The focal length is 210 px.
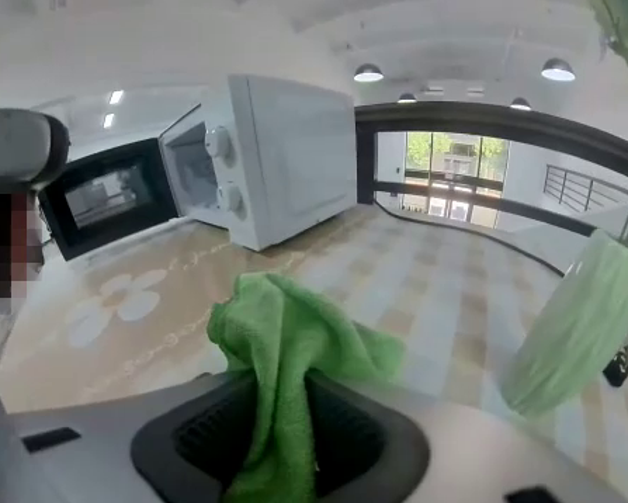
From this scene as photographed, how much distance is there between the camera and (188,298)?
231 millimetres

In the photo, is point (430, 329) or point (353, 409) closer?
point (353, 409)

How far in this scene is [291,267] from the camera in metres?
0.290

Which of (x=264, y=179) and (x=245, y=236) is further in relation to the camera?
(x=245, y=236)

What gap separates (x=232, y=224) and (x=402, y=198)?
0.508m

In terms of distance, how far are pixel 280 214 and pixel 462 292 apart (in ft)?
0.863

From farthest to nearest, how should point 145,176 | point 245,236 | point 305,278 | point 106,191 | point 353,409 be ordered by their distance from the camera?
point 145,176 > point 106,191 > point 245,236 > point 305,278 > point 353,409

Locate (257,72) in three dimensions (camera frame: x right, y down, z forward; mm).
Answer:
(-774, -2839, 2732)

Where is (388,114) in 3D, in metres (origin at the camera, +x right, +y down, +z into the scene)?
(0.208, -0.368, 0.521)

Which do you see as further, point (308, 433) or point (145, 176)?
point (145, 176)

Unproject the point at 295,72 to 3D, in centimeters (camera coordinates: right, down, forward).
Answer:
(-21.6, -318.6, 318.0)

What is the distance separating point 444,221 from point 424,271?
0.229 m

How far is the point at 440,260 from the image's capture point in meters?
0.291

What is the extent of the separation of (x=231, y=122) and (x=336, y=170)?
0.747 ft

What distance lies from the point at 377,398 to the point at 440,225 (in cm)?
42.8

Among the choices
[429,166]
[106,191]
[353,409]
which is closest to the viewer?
[353,409]

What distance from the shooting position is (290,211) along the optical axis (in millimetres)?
329

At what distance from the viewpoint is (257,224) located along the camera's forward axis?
28.8 centimetres

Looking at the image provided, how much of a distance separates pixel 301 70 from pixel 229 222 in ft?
14.281

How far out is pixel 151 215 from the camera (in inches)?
19.07

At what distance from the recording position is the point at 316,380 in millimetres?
87

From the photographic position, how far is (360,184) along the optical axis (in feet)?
2.209

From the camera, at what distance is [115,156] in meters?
0.372
